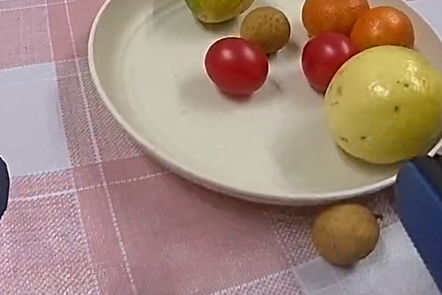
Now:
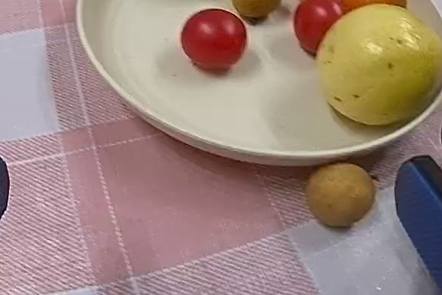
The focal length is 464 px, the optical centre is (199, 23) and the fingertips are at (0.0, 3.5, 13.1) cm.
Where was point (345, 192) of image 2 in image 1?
[350, 232]
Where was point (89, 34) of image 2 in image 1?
[99, 70]
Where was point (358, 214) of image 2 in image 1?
[362, 252]
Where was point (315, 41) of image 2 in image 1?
[324, 80]
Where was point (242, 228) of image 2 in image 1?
[248, 266]
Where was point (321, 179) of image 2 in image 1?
[327, 220]
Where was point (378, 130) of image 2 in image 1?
[384, 169]
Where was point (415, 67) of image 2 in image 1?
[421, 110]
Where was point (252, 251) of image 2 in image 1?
[258, 287]
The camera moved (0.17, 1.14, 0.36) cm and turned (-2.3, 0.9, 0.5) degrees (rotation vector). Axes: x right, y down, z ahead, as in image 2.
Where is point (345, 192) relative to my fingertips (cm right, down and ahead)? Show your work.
In image 1: (350, 232)
Lens distortion: too large to triangulate
Estimated depth ≈ 17.7 cm
Right of the camera ≈ 6.0 cm
Down from the camera ≈ 7.0 cm
From the fingertips = (right, down, depth) − fingertips = (6.0, 7.0, 17.7) − (0.0, 3.5, 13.1) = (6.0, 3.5, 4.6) cm
Between the fingers? no
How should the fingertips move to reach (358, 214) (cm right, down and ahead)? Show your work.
In image 1: (362, 252)
Lens distortion: too large to triangulate
Estimated depth ≈ 17.8 cm
Right of the camera ≈ 6.8 cm
Down from the camera ≈ 8.2 cm
From the fingertips = (right, down, depth) − fingertips = (6.8, 8.2, 17.8) − (0.0, 3.5, 13.1) = (6.8, 4.7, 4.7) cm
Between the fingers? no
